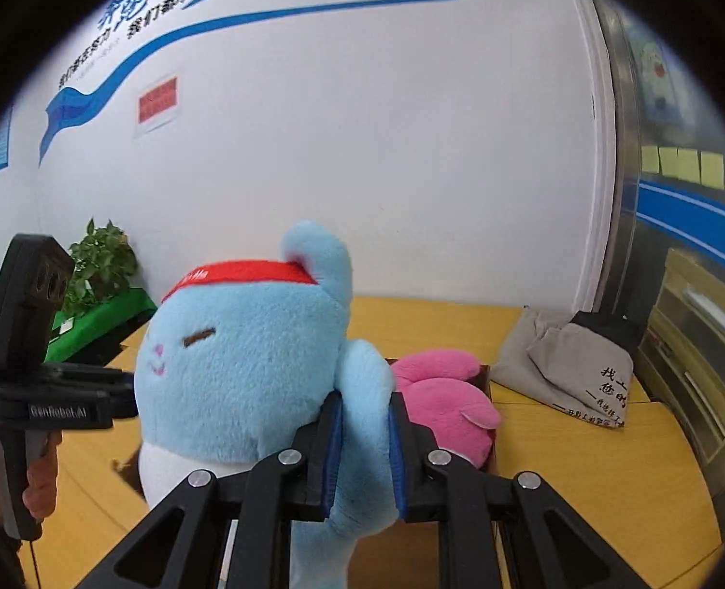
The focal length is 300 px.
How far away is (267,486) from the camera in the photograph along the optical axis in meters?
0.060

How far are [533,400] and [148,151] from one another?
136.2 centimetres

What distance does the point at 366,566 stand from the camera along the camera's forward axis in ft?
0.737

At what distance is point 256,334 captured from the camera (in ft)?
0.309

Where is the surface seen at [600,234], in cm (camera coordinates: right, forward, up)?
(66.5, 62.8, 18.7)

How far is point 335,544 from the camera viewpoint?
0.084 meters

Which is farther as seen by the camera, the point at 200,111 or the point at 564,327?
the point at 200,111

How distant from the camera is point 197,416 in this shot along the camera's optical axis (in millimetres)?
83

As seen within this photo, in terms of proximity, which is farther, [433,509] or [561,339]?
[561,339]

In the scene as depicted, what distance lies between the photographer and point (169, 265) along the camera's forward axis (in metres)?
0.981

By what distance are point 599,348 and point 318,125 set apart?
856 mm

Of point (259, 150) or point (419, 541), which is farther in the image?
point (259, 150)

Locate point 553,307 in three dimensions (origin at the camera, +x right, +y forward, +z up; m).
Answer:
(0.571, 0.760, -0.027)

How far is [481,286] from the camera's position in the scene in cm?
78.7

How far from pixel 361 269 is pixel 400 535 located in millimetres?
679

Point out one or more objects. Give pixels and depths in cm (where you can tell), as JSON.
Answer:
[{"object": "potted plant", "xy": [102, 272]}, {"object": "toy", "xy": [237, 383], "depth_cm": 8.7}, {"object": "grey cloth bag", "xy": [570, 368], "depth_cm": 45.4}, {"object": "pink plush", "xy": [449, 402], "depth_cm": 30.7}]

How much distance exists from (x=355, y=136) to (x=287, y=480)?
776 mm

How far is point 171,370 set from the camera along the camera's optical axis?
0.290ft
